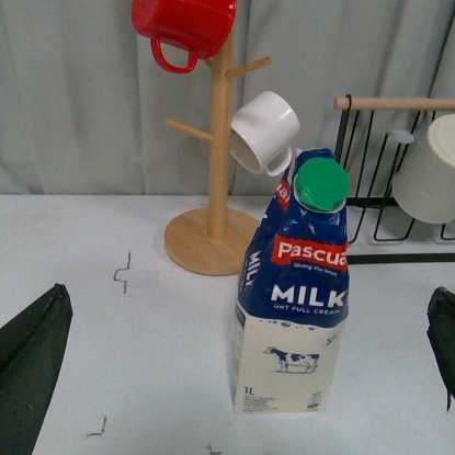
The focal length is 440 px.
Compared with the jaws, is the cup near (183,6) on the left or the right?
left

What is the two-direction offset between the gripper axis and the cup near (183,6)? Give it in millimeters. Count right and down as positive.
(-23, -29)

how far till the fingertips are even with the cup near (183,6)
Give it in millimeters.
301

